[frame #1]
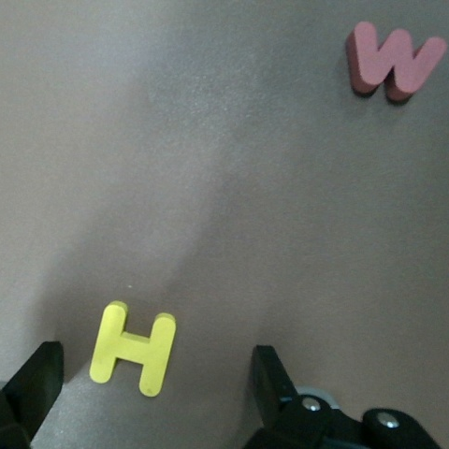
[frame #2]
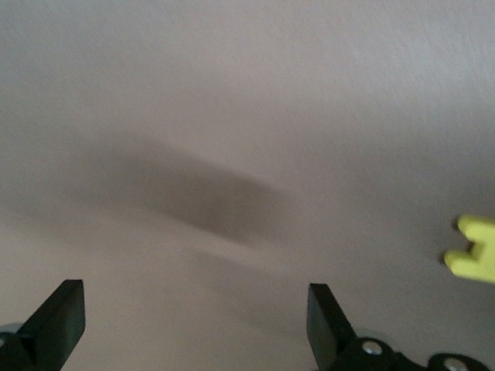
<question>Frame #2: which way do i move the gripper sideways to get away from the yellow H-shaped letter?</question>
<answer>left</answer>
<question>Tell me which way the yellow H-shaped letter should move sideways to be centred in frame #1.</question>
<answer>right</answer>
